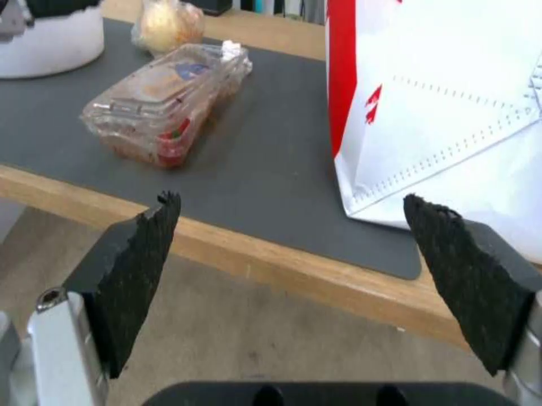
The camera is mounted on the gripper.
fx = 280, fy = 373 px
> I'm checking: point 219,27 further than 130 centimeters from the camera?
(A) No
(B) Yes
A
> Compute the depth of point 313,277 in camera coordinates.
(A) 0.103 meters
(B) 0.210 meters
B
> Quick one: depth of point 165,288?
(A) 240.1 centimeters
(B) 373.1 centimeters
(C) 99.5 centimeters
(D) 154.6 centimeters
C
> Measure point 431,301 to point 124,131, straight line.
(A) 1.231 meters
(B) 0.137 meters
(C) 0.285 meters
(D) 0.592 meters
C
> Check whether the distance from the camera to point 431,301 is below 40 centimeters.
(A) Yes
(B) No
A
